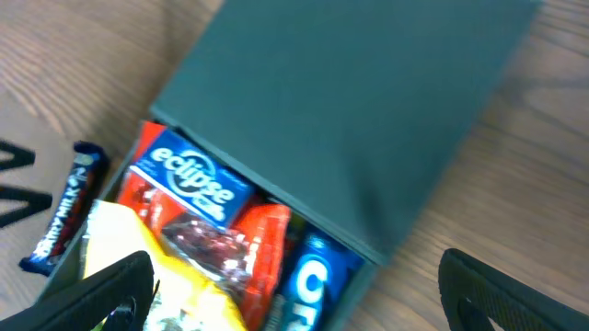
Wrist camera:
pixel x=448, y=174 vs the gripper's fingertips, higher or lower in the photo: higher
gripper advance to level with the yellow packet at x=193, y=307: 7 centimeters
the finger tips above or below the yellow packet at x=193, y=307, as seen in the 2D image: above
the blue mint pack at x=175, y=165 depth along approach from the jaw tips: 11 centimeters
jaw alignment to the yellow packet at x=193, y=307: left 7 centimeters, down 10 centimeters
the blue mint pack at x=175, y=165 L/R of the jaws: left
